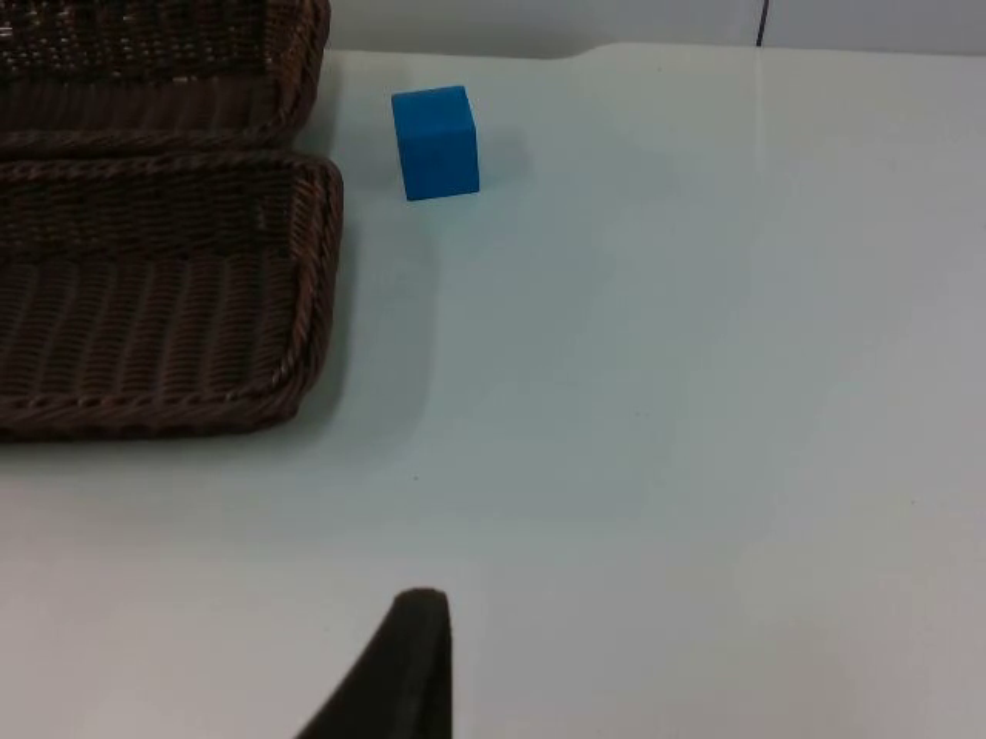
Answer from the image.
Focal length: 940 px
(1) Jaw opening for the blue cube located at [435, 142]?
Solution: Approximately 5.0 cm
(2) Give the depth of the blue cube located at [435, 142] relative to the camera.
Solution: Approximately 58.4 cm
